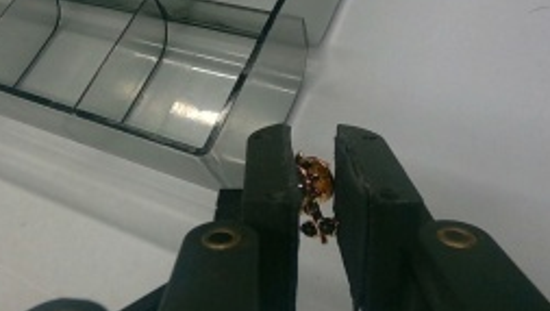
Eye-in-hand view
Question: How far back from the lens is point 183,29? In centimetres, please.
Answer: 18.7 cm

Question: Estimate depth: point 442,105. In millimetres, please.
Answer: 160 mm

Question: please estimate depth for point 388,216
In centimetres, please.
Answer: 7.4 cm

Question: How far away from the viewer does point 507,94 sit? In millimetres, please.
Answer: 157 mm

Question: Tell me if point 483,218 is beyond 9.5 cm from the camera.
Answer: yep

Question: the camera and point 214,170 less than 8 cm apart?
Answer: nope

